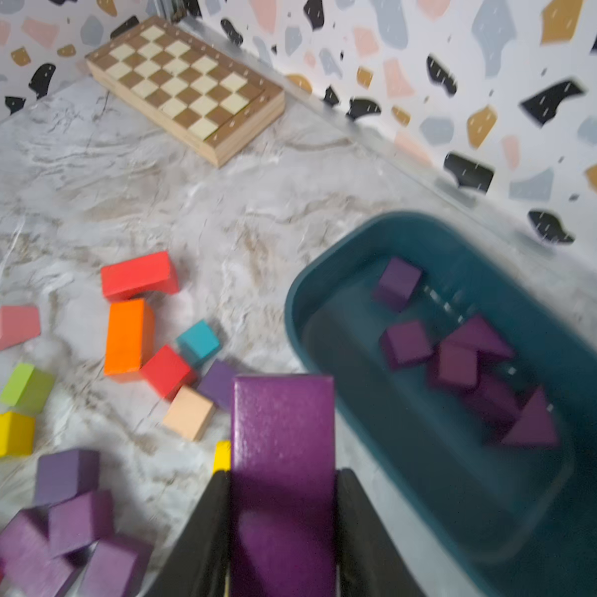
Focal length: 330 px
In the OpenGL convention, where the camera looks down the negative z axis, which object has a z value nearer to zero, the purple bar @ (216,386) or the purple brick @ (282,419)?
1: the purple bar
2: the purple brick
2
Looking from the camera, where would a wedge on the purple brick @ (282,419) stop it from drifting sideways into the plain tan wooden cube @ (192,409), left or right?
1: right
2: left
2
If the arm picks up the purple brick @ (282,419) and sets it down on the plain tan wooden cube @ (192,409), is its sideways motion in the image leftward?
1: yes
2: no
1
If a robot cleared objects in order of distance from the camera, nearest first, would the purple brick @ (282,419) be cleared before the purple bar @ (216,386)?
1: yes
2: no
1
